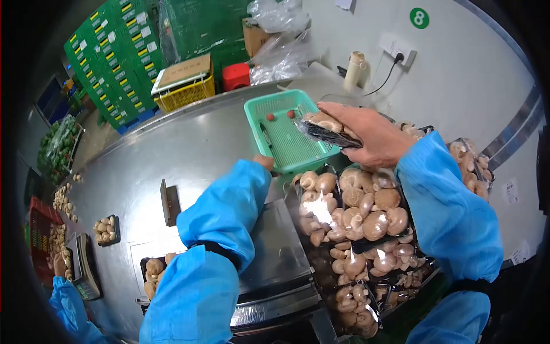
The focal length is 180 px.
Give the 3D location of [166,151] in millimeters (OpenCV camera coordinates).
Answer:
(-500, -82, 624)

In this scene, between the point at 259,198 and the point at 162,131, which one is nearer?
the point at 259,198

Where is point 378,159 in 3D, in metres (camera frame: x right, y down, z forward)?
(0.128, -0.016, 0.215)

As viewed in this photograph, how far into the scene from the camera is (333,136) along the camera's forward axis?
246 mm

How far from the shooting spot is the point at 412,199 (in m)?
0.204

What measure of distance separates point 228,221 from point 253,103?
1.808 feet

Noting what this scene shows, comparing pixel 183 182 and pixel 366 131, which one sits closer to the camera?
pixel 366 131

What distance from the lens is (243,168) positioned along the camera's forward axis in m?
0.391

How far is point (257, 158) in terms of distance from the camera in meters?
0.472

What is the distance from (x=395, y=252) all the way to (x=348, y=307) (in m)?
0.165

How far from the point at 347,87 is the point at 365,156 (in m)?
0.727

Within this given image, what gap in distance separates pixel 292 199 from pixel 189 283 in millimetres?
407

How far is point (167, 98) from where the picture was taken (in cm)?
118.1

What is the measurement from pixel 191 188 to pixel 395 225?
0.648m

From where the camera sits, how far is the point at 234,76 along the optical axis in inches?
56.63

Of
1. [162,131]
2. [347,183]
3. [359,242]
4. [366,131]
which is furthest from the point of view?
[162,131]

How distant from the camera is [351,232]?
11.57 inches

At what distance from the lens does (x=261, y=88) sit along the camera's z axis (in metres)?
0.794

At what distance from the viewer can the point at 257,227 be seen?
431 millimetres

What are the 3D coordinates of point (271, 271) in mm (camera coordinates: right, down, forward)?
(-31, 237, 366)

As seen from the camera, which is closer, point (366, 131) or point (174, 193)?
point (366, 131)

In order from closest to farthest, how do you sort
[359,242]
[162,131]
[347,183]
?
[359,242]
[347,183]
[162,131]

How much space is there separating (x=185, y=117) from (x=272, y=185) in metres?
0.517
